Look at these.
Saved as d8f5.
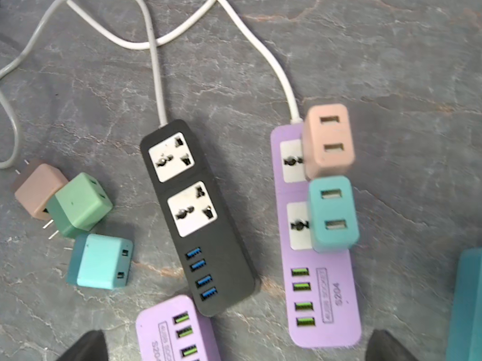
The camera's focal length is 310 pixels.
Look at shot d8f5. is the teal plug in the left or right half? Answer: left
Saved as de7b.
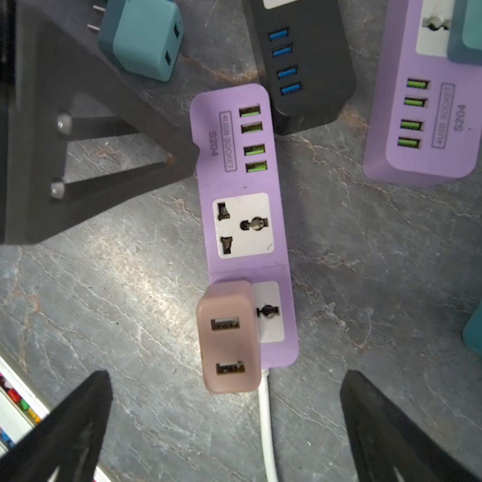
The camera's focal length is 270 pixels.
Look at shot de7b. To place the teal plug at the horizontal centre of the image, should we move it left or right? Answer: right
